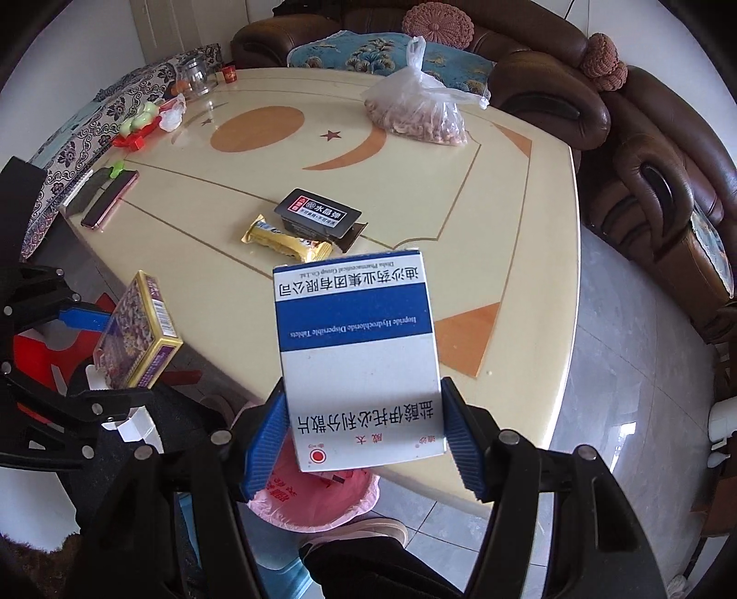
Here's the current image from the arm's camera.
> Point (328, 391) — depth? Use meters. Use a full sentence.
The z-distance from the camera to point (328, 391) is 0.099 meters.
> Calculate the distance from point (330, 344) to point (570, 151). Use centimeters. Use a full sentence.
Point (330, 344) and point (570, 151) sit about 74.6 centimeters from each other.
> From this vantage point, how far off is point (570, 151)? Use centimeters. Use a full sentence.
Point (570, 151) sits 47.1 centimeters from the camera.
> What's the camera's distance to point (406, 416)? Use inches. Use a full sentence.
Relative to the camera, point (406, 416) sits at a depth of 3.9 inches.
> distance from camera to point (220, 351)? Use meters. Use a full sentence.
Point (220, 351) lies at roughly 0.273 meters from the camera.
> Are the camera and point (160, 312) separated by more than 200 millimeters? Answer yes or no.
no
